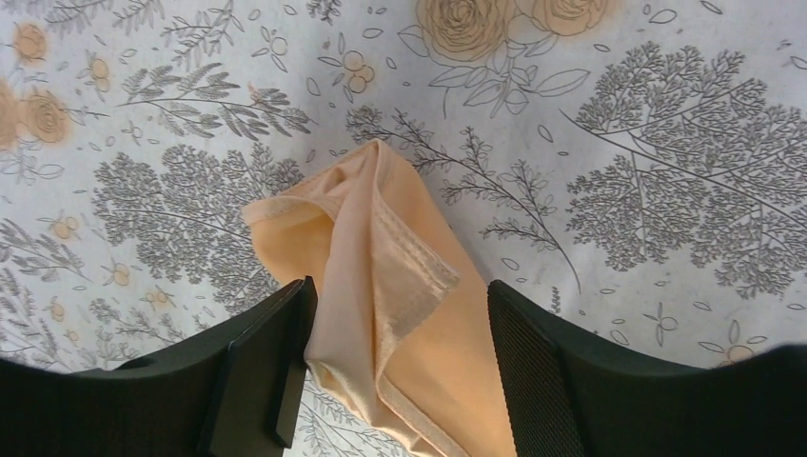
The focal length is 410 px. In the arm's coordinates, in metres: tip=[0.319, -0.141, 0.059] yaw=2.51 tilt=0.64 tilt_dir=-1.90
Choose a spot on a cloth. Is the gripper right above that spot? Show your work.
Cloth: pixel (351, 230)
Going straight down, the gripper lands at: (399, 284)
Error right in the image ~ -0.019 m
Error up in the image ~ 0.019 m
Image right, in the arm's axes = (cos(yaw), sin(yaw)) = (cos(2.51), sin(2.51)) = (-0.807, 0.590)
Image up, in the arm's axes = (-sin(yaw), cos(yaw)) = (-0.590, -0.807)
Move = error right * image right + error up * image up = -0.019 * (-0.807, 0.590) + 0.019 * (-0.590, -0.807) = (0.004, -0.027) m
Goal = tip + move = (0.319, -0.141) + (0.004, -0.027) = (0.323, -0.168) m
Distance to move = sqrt(0.004**2 + (-0.027)**2) = 0.027 m
Lined up (within 0.02 m)? 0.027 >= 0.02, so no
